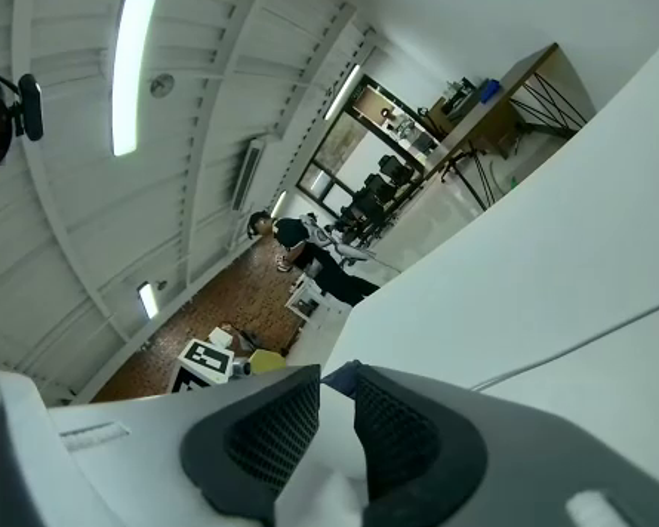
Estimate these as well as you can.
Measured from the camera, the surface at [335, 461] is 0.17 metres away.
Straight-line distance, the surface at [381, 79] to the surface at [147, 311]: 6.06 metres.
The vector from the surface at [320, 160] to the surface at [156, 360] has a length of 5.30 metres.
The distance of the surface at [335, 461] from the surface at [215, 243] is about 5.18 metres.
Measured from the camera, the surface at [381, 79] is 3.71 metres away.
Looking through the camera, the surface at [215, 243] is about 4.65 metres away.
